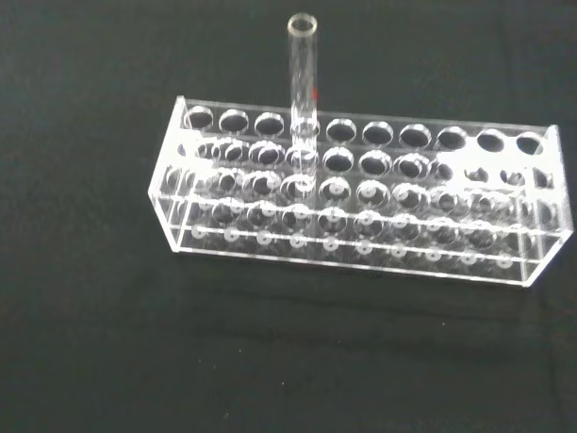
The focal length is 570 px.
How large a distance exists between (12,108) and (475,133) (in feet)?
1.21

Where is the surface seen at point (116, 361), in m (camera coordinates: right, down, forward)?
(-0.110, 0.093, 0.371)

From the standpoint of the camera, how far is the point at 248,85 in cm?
49.6

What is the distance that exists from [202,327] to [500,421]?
0.19 m

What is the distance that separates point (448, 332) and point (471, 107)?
0.20m

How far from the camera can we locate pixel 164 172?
0.36 m

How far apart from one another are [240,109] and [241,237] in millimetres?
89

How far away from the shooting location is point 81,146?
0.46m

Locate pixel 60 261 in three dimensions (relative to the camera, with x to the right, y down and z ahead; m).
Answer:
(-0.160, 0.032, 0.409)

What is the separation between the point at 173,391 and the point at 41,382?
84 mm

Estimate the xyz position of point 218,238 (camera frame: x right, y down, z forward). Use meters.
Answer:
(-0.050, 0.016, 0.411)

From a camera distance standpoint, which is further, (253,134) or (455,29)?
(455,29)

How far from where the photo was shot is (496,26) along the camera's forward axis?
1.734 ft

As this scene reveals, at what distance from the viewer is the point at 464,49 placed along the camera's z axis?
51.4 centimetres

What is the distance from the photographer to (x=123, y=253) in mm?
411

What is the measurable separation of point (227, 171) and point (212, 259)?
2.53 inches

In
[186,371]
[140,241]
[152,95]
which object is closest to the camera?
[186,371]

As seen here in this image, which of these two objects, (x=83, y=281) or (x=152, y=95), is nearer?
(x=83, y=281)

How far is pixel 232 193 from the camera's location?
0.39 m

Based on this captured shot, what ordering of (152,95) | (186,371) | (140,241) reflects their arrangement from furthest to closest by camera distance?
(152,95) > (140,241) > (186,371)

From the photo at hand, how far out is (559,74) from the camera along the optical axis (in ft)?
1.63

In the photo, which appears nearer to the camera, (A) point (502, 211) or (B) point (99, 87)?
(A) point (502, 211)

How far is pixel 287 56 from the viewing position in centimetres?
51.4
